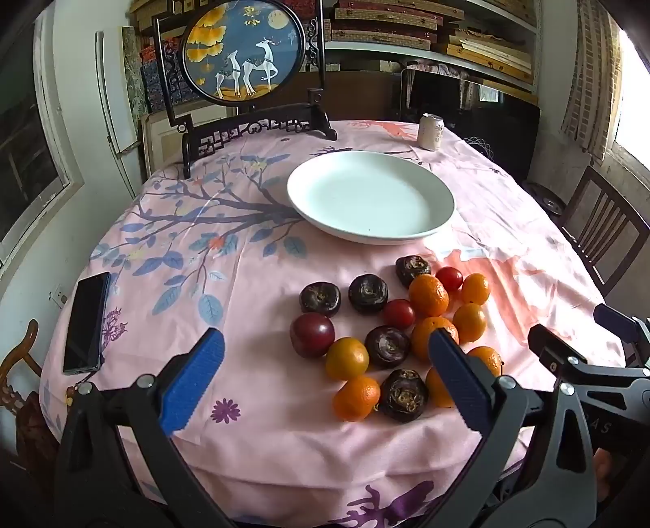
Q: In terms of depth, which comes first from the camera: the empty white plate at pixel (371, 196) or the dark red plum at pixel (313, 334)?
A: the dark red plum
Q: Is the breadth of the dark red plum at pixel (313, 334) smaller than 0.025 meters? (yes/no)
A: no
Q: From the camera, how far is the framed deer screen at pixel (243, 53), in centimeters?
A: 41.1 centimeters
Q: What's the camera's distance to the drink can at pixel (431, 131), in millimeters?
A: 526 millimeters
